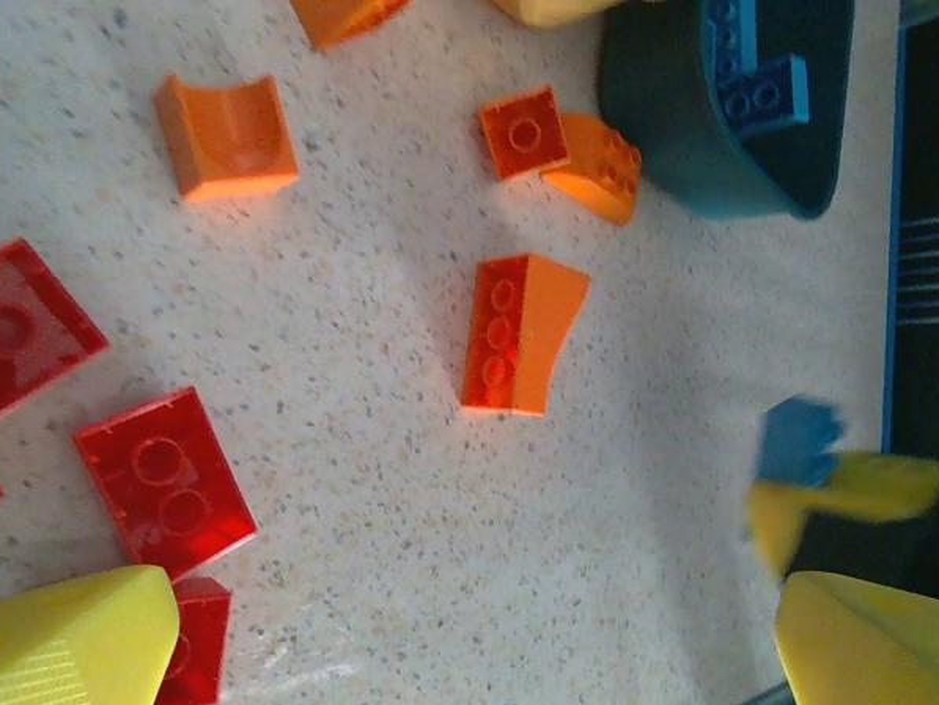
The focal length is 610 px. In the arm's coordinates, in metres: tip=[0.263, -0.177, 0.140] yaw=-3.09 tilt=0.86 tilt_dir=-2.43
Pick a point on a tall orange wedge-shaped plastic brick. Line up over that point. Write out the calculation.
Tall orange wedge-shaped plastic brick: at (530, 298)
Going straight down, the gripper lands at: (220, 502)
Offset right in the picture ≈ 0.117 m
Offset up in the picture ≈ 0.067 m
Picture right, in the arm's axes = (cos(yaw), sin(yaw)) = (cos(-3.09), sin(-3.09)) = (-0.999, -0.052)
Picture up, in the arm's axes = (-sin(yaw), cos(yaw)) = (0.052, -0.999)
Move = offset right × picture right + offset up × picture up = 0.117 × (-0.999, -0.052) + 0.067 × (0.052, -0.999) = (-0.113, -0.073) m
New position = tip + move = (0.263, -0.177) + (-0.113, -0.073) = (0.150, -0.250) m
Distance to move = √((-0.113)² + (-0.073)²) = 0.135 m
Already lined up (within 0.02 m)? 0.135 ≥ 0.02, so no
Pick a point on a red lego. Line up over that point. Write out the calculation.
Red lego: at (27, 334)
Going straight down, the gripper lands at: (220, 502)
Offset right in the picture ≈ -0.046 m
Offset up in the picture ≈ 0.044 m
Picture right, in the arm's axes = (cos(yaw), sin(yaw)) = (cos(-3.09), sin(-3.09)) = (-0.999, -0.052)
Picture up, in the arm's axes = (-sin(yaw), cos(yaw)) = (0.052, -0.999)
Move = offset right × picture right + offset up × picture up = -0.046 × (-0.999, -0.052) + 0.044 × (0.052, -0.999) = (0.048, -0.042) m
New position = tip + move = (0.263, -0.177) + (0.048, -0.042) = (0.311, -0.219) m
Distance to move = √(0.048² + (-0.042)²) = 0.064 m
Already lined up (within 0.02 m)? 0.064 ≥ 0.02, so no
